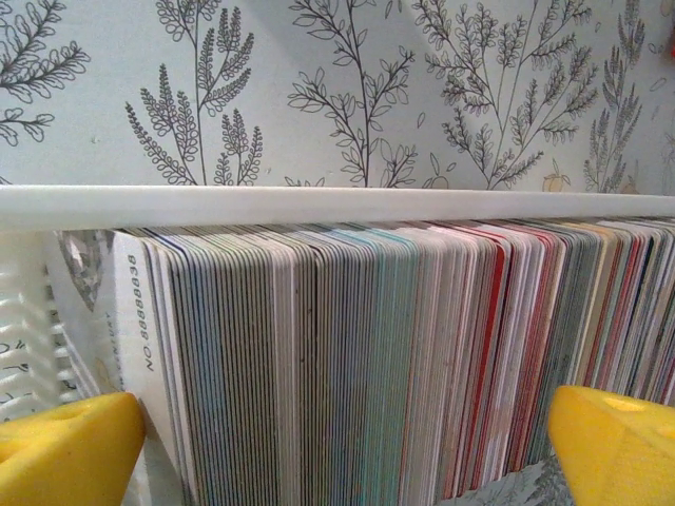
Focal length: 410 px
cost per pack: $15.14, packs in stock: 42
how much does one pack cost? one pack costs $15.14.
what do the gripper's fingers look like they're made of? probably plastic or rubber
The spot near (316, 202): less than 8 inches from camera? yes
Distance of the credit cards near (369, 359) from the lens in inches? about 3.8 inches
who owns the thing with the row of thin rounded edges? can't tell from the photo
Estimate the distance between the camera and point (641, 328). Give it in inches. about 5.9 inches
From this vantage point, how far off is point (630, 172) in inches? about 8.5 inches
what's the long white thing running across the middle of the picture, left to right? a white bar or rim
